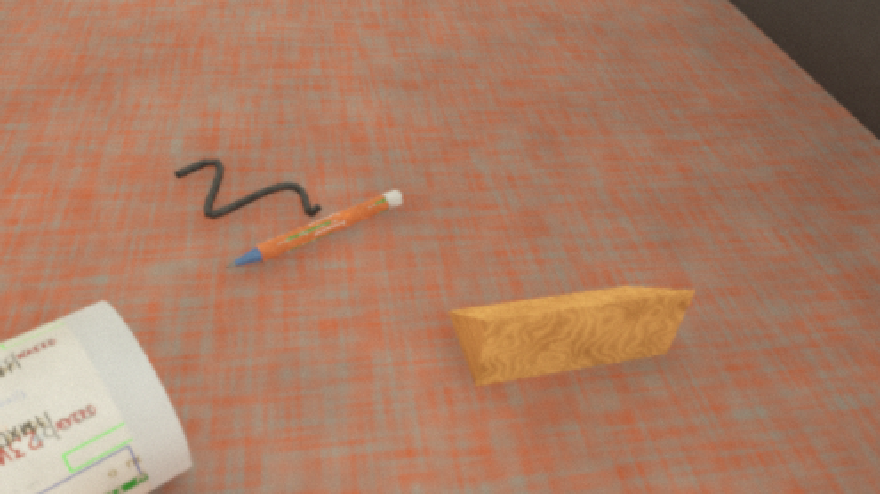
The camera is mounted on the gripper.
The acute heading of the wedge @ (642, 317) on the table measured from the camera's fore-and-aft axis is 71 degrees.
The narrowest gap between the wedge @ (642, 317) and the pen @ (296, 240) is 0.079 m.
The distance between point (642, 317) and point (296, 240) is 0.179 m.
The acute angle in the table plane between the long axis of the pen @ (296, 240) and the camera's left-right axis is 39 degrees.
